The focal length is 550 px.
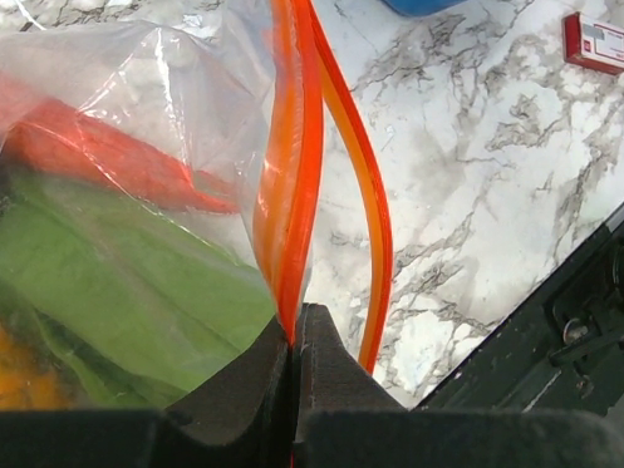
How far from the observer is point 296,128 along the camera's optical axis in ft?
0.403

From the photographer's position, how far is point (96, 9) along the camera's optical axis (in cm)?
28.7

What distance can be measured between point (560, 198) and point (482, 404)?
181mm

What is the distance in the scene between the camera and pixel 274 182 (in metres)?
0.118

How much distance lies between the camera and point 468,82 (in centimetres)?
40.3

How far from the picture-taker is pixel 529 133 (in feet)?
1.405

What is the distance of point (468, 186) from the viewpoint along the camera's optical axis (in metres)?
0.394

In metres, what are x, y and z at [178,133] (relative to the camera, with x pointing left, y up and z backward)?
(0.069, 0.052, -0.287)

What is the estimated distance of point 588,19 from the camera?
452 millimetres

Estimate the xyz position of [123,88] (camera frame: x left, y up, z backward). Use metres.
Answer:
(0.096, 0.074, -0.280)

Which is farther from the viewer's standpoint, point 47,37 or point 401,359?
point 401,359

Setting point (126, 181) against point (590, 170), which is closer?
point (126, 181)

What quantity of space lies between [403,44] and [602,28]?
8.19 inches

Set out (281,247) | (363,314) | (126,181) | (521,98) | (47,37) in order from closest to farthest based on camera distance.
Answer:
(281,247) < (126,181) < (47,37) < (363,314) < (521,98)

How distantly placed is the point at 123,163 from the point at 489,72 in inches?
11.35

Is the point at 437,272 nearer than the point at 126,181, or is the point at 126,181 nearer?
the point at 126,181

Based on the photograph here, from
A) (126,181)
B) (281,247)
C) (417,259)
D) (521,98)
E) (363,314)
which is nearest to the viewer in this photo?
(281,247)

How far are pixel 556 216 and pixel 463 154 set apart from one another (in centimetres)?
10.7

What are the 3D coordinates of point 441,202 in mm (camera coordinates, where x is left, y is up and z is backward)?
(-91, 22, -381)

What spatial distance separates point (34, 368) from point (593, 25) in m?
0.480

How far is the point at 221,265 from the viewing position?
249 millimetres

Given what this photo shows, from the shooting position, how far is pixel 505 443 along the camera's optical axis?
0.104ft

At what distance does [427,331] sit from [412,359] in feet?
0.071
